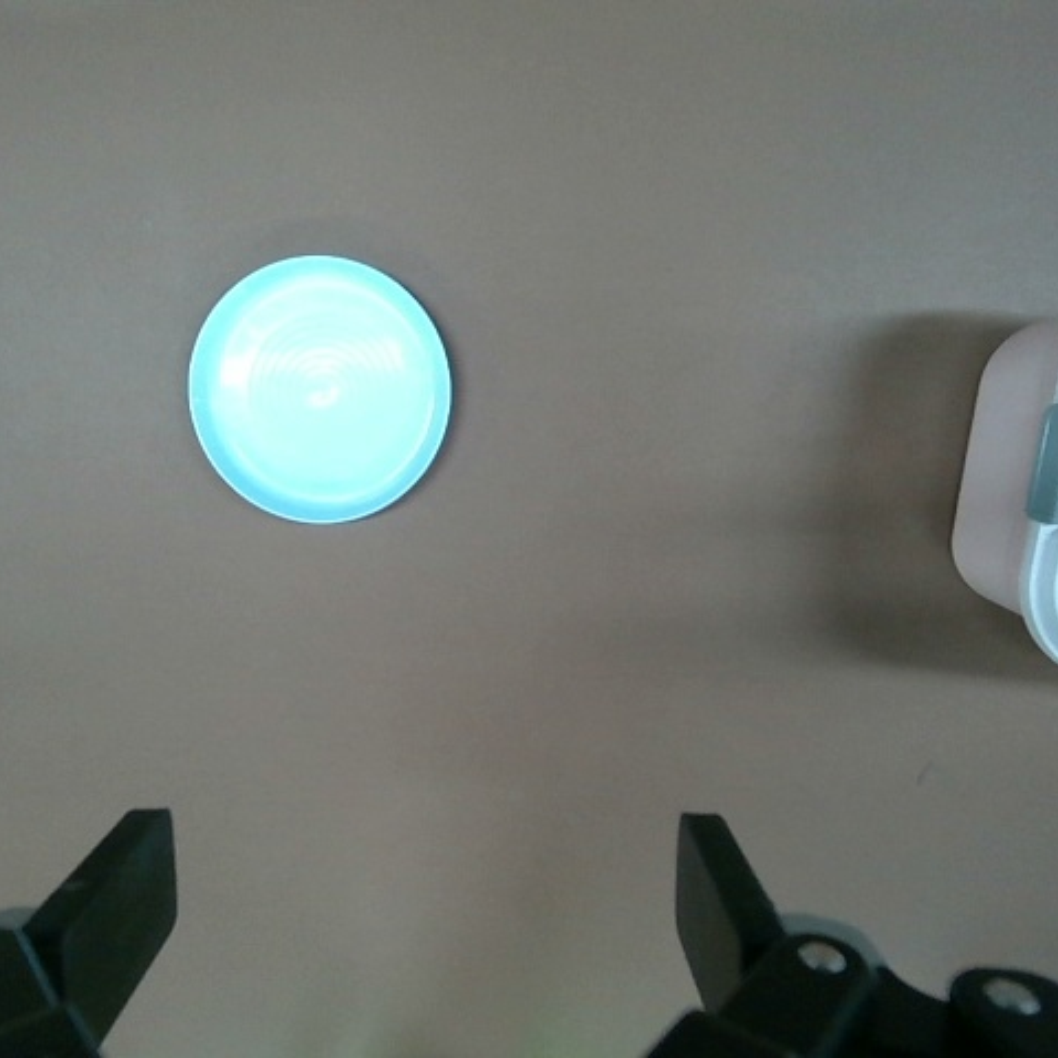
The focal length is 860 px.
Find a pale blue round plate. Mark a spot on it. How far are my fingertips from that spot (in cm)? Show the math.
Where the fingertips would meet: at (425, 861), depth: about 16.4 cm
Pale blue round plate: at (318, 375), depth: about 60.6 cm
Ahead = object depth - fingertip depth = 60.6 - 16.4 = 44.2 cm
Right of the fingertips: about -10.3 cm
Down from the fingertips: about -17.8 cm
Distance = sqrt(ahead^2 + right^2 + down^2) = sqrt(44.2^2 + (-10.3)^2 + (-17.8)^2) = 48.8 cm
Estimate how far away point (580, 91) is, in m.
0.582
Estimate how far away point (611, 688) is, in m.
0.641
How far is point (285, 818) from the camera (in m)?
0.663
